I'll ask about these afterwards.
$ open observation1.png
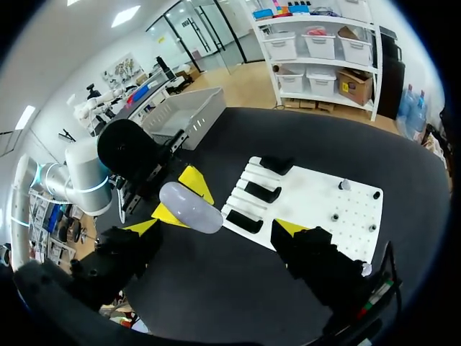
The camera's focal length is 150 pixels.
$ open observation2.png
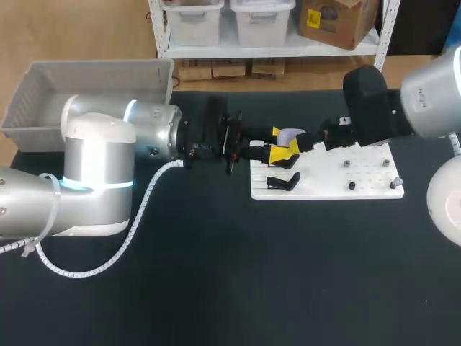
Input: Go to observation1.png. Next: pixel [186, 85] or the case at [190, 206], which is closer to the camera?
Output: The case at [190, 206].
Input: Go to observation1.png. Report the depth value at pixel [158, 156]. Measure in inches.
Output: 7.2 inches.
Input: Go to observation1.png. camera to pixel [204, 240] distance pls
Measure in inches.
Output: 10.5 inches.
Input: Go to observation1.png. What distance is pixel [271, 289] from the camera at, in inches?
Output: 6.7 inches.
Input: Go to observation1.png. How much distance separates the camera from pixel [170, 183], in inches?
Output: 4.4 inches.
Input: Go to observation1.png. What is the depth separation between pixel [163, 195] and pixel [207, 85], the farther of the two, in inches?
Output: 109.0 inches.
